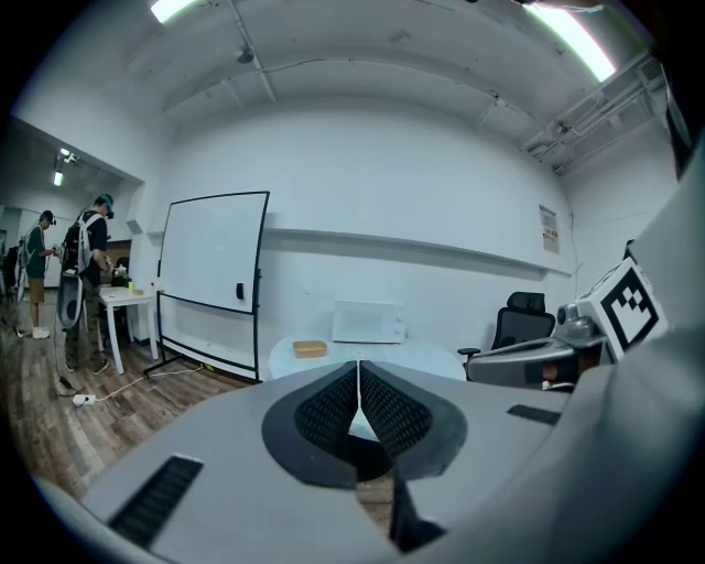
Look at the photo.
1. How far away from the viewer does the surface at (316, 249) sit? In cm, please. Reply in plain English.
The range from the camera to the surface at (316, 249) is 134.3 cm.
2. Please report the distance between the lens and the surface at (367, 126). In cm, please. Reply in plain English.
The camera depth at the surface at (367, 126) is 119.6 cm.
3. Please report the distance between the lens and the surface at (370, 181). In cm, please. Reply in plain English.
Measured from the camera, the surface at (370, 181) is 120.0 cm away.
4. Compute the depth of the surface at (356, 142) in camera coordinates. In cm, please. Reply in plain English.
The surface at (356, 142) sits 119.8 cm from the camera.
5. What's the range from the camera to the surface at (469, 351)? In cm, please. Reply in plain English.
The picture puts the surface at (469, 351) at a depth of 113.3 cm.
